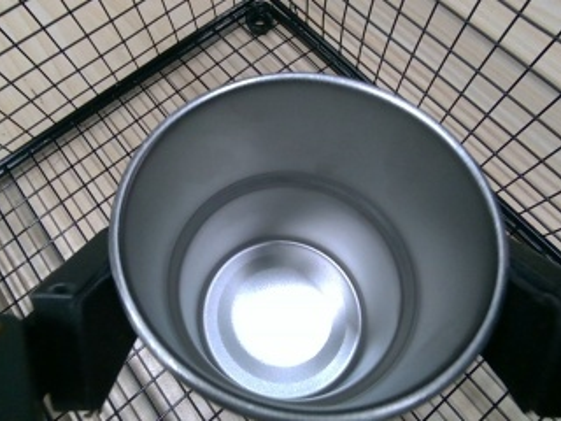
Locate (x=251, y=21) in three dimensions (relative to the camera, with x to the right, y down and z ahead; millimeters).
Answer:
(-16, -106, 212)

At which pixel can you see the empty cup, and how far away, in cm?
(300, 244), 9.9 cm

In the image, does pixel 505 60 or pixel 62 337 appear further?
pixel 505 60

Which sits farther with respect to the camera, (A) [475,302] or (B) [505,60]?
(B) [505,60]

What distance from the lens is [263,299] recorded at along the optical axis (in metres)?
0.099

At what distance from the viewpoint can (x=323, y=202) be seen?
0.090 m

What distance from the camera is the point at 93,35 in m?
0.218

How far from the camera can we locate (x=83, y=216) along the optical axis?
17.9 centimetres

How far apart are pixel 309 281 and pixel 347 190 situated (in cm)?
2.8

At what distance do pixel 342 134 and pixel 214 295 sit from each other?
0.051 metres

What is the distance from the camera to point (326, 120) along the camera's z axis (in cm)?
7.6

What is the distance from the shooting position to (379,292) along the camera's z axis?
0.090 m

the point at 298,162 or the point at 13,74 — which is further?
the point at 13,74

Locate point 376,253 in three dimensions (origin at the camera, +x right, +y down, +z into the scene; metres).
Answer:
(0.022, 0.010, 0.090)

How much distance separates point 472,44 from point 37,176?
0.238 m

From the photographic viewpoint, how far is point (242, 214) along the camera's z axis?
92mm

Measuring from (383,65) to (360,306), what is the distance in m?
0.152

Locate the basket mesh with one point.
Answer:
[20,106]

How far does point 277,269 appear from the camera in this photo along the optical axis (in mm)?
101
